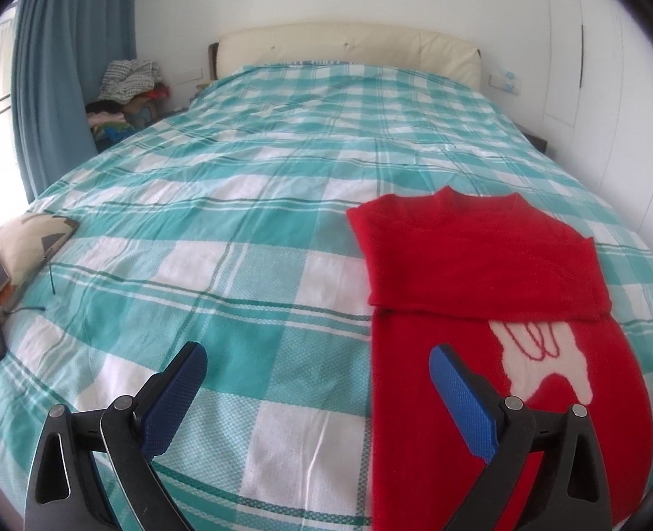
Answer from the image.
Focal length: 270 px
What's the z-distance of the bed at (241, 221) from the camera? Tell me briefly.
It's about 33.7 centimetres away.
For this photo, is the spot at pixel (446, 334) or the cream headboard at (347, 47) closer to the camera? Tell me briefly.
the spot at pixel (446, 334)
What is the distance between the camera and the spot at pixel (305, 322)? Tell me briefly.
It's 23.3 centimetres away.
